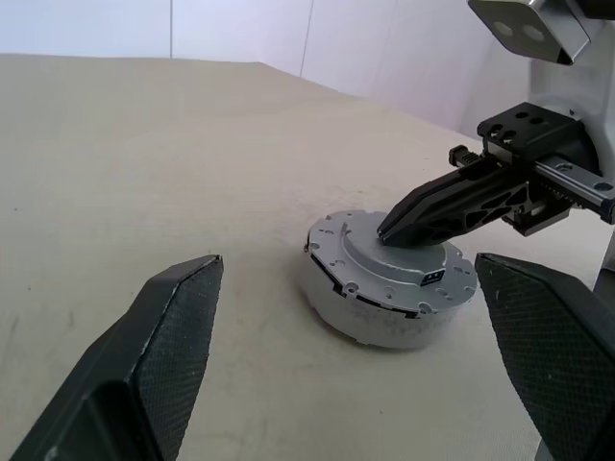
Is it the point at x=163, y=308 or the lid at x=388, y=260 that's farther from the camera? The lid at x=388, y=260
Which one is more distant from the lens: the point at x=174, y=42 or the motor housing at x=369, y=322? The point at x=174, y=42
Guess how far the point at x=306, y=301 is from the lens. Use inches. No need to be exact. 8 inches
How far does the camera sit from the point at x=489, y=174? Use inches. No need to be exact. 7 inches
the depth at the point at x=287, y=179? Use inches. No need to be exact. 13 inches
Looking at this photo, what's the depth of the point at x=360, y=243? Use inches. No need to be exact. 8 inches
